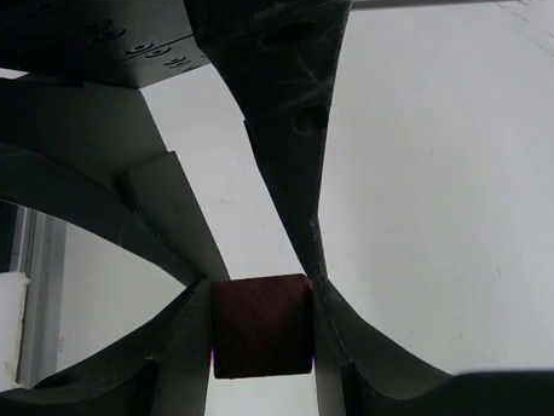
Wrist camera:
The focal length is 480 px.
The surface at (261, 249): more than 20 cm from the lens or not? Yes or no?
Yes.

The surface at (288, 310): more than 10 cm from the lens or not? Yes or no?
Yes.

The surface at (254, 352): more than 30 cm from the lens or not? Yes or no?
No.

